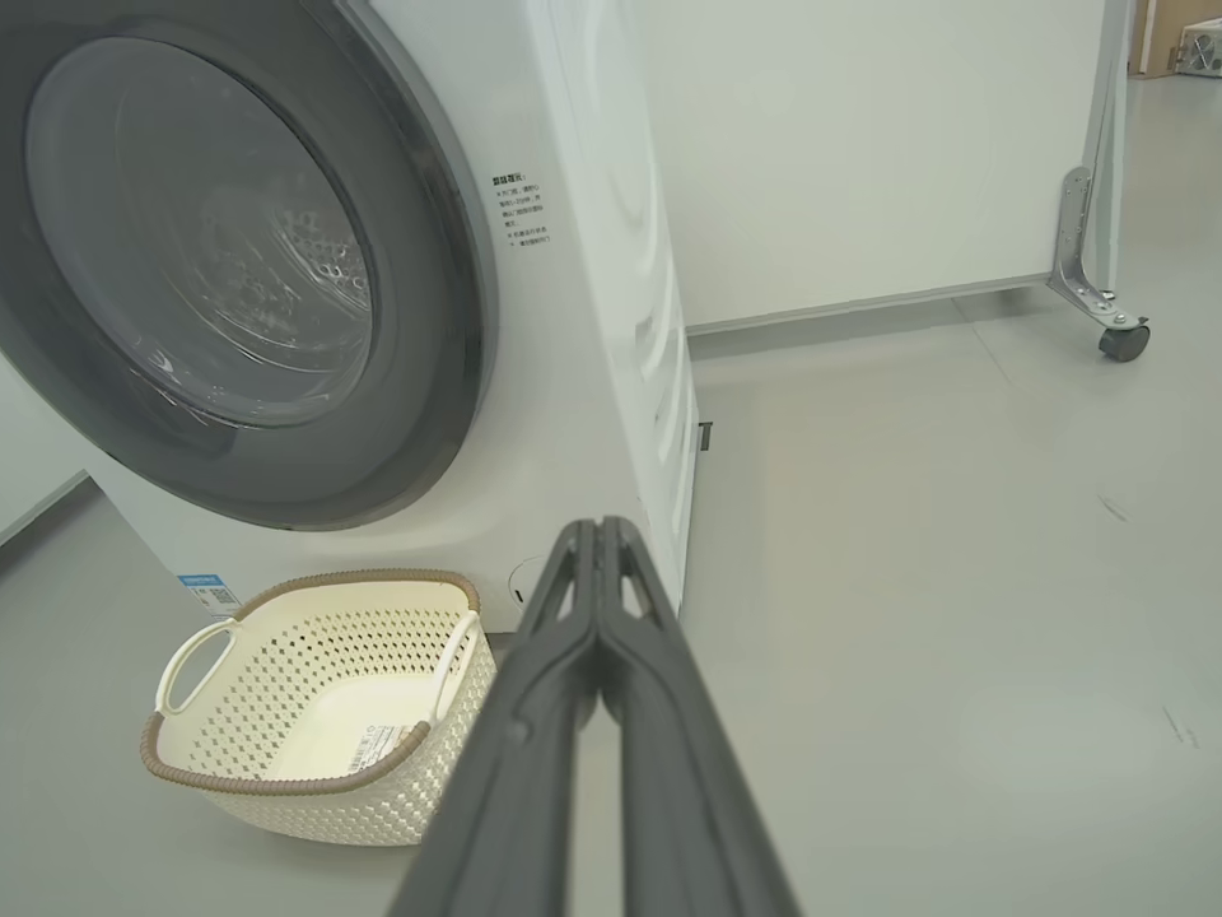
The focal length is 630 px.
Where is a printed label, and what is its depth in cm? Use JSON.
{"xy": [517, 192], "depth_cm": 41.2}
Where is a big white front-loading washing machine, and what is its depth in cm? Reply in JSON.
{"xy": [290, 208], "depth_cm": 48.0}
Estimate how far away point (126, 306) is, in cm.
55.0
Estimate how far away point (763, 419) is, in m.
0.99
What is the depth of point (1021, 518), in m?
0.70
